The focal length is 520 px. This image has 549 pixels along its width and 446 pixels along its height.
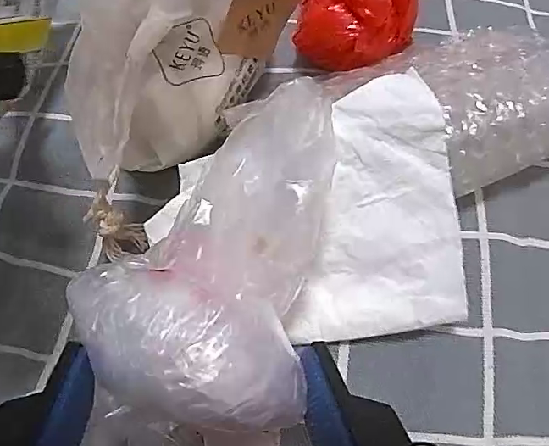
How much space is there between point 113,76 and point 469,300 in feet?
0.45

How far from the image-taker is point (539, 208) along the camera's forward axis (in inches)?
7.44

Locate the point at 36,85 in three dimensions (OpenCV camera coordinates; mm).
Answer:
(-118, -70, 236)

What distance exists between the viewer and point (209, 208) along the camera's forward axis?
5.01 inches

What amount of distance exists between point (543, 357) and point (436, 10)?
0.601ft

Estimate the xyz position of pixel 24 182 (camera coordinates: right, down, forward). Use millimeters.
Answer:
(-108, -18, 208)

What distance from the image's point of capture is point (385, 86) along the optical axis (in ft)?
0.49

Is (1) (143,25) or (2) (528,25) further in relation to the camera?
(2) (528,25)

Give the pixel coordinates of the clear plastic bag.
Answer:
(196, 329)

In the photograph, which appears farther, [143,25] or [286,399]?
[143,25]

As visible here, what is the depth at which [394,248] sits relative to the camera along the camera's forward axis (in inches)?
6.10

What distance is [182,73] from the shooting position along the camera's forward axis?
16.9 centimetres

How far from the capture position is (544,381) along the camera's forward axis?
152mm

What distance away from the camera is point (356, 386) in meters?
0.15

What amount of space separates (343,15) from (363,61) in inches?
0.81

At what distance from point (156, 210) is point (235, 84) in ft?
0.19

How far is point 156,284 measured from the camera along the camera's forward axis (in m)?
0.11

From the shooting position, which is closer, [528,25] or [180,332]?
[180,332]
